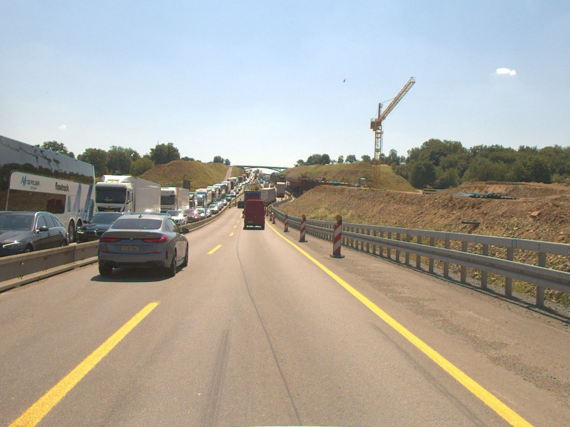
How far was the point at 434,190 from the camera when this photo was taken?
54.1m

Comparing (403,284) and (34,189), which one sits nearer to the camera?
(403,284)

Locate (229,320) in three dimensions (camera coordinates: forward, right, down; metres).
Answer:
(8.42, -0.79, 1.46)

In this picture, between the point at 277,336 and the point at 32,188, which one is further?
the point at 32,188

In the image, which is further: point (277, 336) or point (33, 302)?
point (33, 302)

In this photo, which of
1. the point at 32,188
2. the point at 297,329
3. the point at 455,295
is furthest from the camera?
the point at 32,188

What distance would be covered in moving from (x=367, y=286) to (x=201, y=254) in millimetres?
9998

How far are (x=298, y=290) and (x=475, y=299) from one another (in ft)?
11.3

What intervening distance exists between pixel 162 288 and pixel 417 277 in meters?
6.98

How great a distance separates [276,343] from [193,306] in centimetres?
302

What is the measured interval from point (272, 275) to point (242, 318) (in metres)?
6.42

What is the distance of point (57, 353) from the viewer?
6273mm

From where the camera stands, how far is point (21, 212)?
661 inches

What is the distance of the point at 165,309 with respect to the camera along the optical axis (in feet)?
30.9

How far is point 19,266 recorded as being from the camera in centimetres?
1168

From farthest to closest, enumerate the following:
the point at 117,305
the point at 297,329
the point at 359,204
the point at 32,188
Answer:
1. the point at 359,204
2. the point at 32,188
3. the point at 117,305
4. the point at 297,329

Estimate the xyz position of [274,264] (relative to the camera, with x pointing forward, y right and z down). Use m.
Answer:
(18.55, -0.32, 1.52)

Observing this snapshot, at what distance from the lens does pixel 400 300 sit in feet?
36.0

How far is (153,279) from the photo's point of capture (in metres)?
13.8

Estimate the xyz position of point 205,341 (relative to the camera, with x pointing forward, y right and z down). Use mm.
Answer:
(7011, -937, 1453)

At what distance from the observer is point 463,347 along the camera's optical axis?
7.01m

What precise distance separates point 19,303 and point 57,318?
1.93m

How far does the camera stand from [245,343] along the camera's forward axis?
711 centimetres
